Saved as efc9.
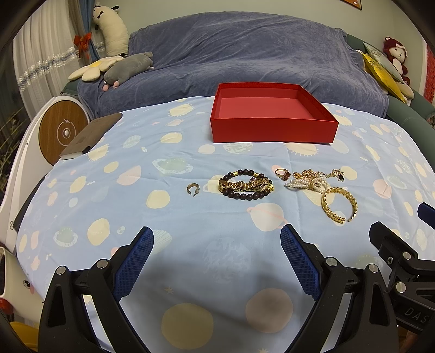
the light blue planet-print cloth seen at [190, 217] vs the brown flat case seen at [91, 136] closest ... light blue planet-print cloth
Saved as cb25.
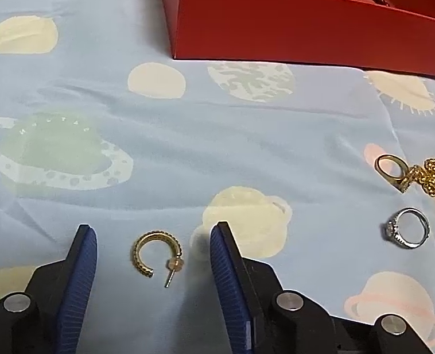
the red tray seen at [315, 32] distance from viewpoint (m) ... 0.187
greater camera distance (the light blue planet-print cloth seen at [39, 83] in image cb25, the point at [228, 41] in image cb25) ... point at [228, 41] in image cb25
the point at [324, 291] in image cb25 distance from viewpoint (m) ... 0.133
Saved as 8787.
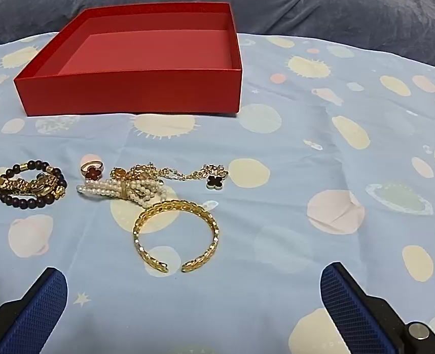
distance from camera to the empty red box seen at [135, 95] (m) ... 0.291
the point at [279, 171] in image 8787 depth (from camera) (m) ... 0.266
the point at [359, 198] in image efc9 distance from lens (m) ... 0.190
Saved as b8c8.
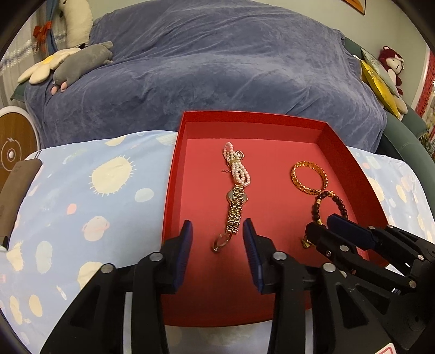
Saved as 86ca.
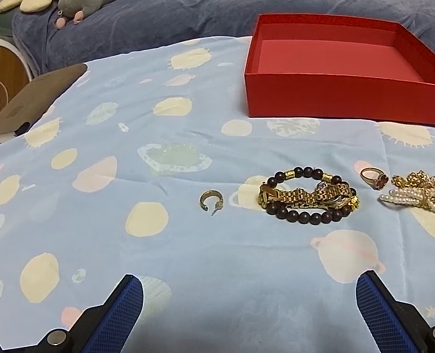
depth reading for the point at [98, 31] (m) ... 0.886
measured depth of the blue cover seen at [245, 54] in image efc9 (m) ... 0.931
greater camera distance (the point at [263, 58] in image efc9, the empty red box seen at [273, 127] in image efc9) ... point at [263, 58] in image efc9
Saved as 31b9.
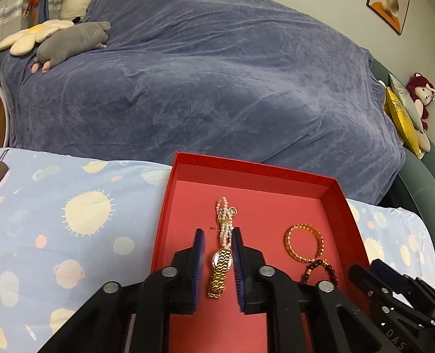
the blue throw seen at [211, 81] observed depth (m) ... 0.598
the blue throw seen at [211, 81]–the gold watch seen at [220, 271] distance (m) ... 0.595
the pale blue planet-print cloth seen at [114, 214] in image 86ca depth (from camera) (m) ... 0.217
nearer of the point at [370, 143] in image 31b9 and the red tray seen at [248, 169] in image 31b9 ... red tray seen at [248, 169] in image 31b9
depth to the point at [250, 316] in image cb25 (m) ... 0.081
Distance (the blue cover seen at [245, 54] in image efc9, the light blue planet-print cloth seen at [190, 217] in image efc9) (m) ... 1.216
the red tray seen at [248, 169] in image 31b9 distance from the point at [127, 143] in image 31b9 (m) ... 0.586
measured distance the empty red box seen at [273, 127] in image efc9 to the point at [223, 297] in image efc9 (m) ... 0.260
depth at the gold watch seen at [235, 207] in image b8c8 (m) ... 0.175
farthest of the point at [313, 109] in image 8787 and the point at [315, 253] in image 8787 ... point at [313, 109] in image 8787
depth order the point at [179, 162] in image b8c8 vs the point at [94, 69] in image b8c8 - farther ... point at [94, 69] in image b8c8
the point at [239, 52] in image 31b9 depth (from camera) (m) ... 0.806
